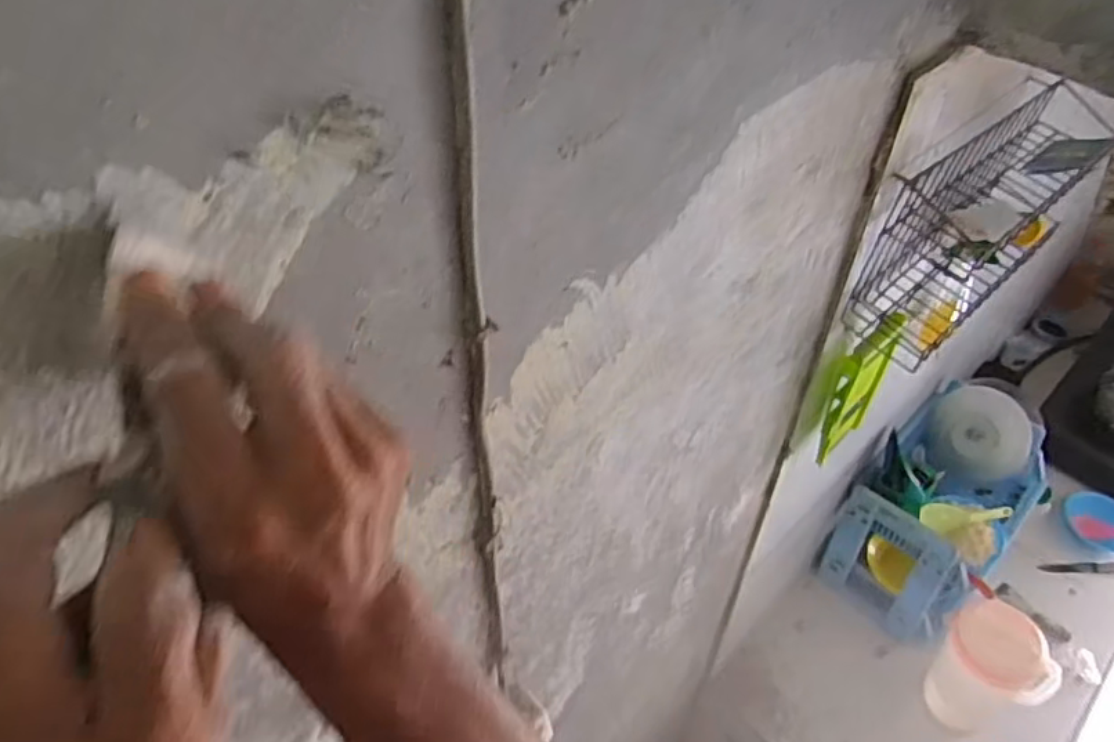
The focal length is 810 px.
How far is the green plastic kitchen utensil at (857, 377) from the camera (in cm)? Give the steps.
Edges: (892, 312), (816, 462)
Physical span ≈ 22.3 cm
Span in the image = √((892 - 816)² + (462 - 312)²) = 168 px
Depth = focal length × physical span / span in the image = 810 × 22.3 / 168 = 107.5 cm
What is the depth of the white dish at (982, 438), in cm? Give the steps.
Edges: (928, 432), (1035, 433)
Physical span ≈ 23.3 cm
Span in the image = √((1035 - 928)² + (433 - 432)²) = 107 px
Depth = focal length × physical span / span in the image = 810 × 23.3 / 107 = 176.4 cm
